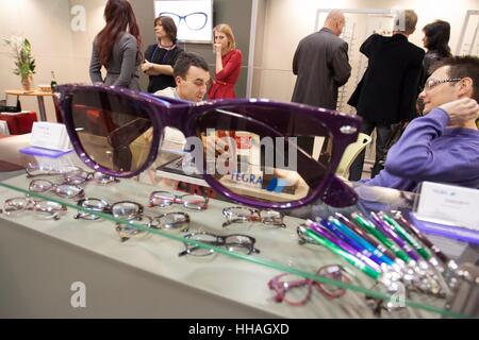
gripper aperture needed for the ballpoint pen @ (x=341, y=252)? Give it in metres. 0.009 m
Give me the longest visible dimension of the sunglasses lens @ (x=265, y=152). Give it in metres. 0.215 m
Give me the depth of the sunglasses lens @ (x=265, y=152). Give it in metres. 0.724 m
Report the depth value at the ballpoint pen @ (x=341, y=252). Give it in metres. 0.629 m
